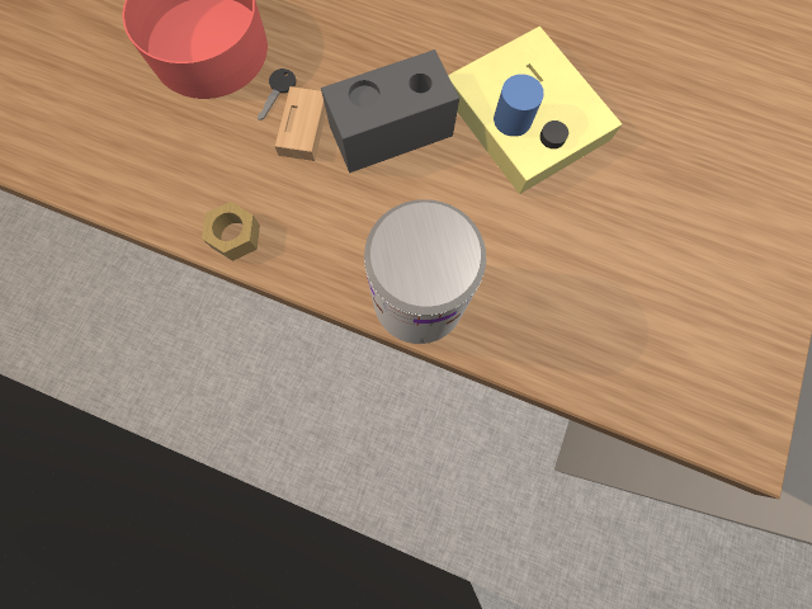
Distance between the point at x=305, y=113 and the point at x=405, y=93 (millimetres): 95 mm
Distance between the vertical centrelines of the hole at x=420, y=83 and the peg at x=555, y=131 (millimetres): 117 mm
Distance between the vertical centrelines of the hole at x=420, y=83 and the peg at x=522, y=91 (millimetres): 81 mm
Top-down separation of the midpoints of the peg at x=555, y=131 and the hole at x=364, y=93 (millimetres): 159 mm
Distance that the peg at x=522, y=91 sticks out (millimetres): 35 mm
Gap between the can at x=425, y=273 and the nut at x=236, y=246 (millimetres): 105 mm
